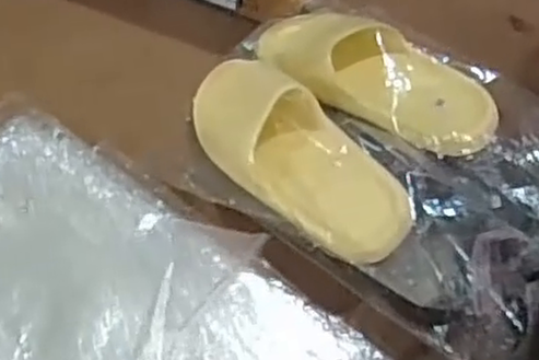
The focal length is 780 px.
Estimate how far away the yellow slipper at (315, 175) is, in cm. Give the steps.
Opposite edges: (209, 71), (391, 254)
Real span across the view ~ 23.5 cm
Span in the image = sqrt((391 - 209)**2 + (254 - 71)**2) = 258 px
Distance from the camera = focal length * real span / span in the image = 780 * 23.5 / 258 = 71.0 cm
